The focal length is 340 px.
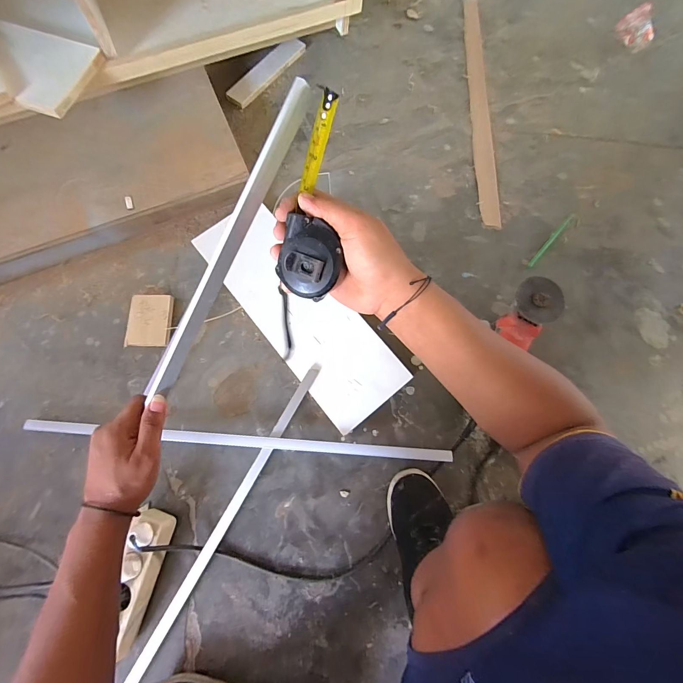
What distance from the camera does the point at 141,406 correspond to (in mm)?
350

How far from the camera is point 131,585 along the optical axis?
1.694ft

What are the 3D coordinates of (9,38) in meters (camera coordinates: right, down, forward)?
(-0.615, -0.560, 0.598)

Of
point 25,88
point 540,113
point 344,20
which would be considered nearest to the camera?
point 25,88

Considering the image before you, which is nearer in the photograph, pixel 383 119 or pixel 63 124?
pixel 63 124

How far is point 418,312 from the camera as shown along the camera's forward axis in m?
0.301

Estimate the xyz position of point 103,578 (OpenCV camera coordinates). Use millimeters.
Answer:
(-211, 210, 296)

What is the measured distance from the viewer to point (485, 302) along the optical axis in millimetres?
719

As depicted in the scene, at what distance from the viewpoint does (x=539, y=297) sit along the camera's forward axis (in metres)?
0.630

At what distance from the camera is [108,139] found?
67.7 centimetres

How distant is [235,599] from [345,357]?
44.3 centimetres

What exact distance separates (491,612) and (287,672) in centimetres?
50.5

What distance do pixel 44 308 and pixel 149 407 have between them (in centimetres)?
52.3

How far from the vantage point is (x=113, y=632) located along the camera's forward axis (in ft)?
0.972

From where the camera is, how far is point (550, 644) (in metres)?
0.186

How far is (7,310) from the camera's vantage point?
2.125ft

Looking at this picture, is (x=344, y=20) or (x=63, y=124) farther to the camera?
(x=344, y=20)

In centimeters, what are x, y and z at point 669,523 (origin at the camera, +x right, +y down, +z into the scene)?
(17.4, 9.7, 19.0)

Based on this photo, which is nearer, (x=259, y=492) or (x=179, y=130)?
(x=259, y=492)

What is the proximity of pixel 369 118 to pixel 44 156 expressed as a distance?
70.5cm

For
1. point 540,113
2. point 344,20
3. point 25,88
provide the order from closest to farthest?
point 25,88, point 344,20, point 540,113

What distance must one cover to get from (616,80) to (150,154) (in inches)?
47.41

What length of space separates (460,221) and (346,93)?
447 mm
